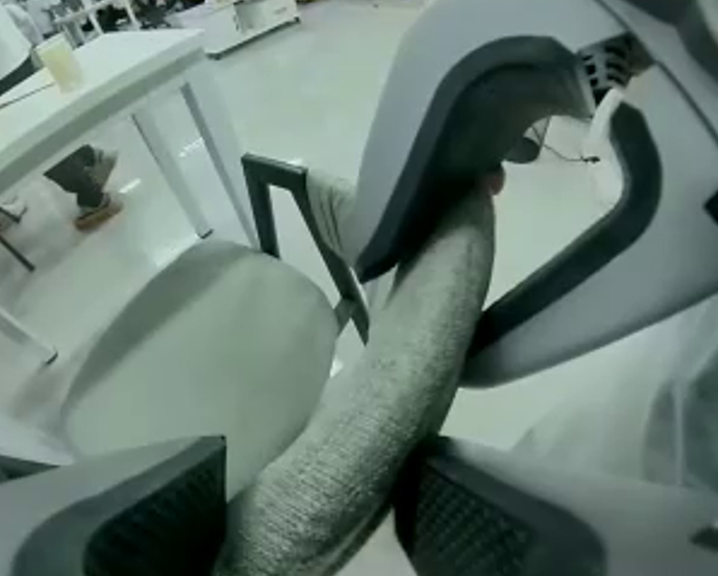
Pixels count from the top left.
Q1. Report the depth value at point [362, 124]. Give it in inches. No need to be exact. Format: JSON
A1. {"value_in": 64}

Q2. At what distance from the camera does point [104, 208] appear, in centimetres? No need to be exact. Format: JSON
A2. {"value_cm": 145}

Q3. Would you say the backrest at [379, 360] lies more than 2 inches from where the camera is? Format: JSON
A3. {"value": true}

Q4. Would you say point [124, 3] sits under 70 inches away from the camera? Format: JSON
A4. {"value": false}

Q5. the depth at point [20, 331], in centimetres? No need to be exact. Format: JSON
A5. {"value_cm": 87}

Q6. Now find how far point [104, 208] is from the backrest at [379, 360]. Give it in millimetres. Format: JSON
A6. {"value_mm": 1853}

